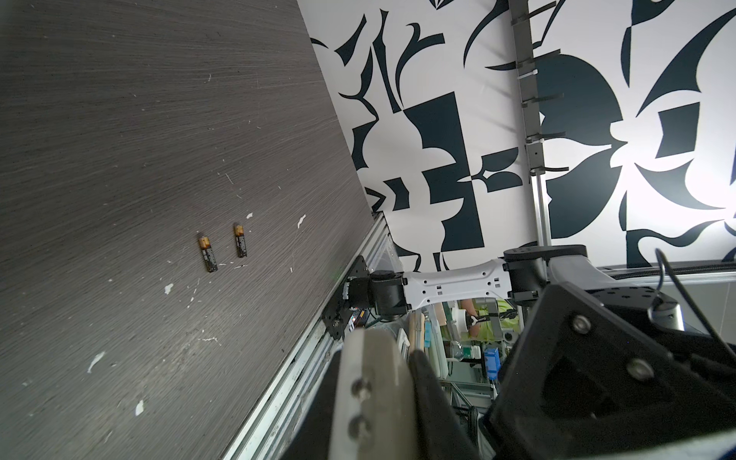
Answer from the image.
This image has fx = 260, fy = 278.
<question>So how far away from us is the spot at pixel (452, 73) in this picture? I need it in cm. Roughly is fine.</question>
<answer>61 cm.</answer>
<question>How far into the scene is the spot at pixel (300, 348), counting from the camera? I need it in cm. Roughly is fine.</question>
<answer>44 cm.</answer>
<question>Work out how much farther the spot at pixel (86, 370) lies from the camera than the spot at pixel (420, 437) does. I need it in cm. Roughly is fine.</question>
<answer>16 cm.</answer>
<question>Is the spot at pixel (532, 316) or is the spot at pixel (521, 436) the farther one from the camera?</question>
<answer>The spot at pixel (532, 316).</answer>
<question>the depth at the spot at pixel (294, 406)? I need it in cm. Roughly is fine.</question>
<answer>41 cm.</answer>
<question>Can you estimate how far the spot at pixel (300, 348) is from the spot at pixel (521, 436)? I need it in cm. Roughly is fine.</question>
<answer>43 cm.</answer>
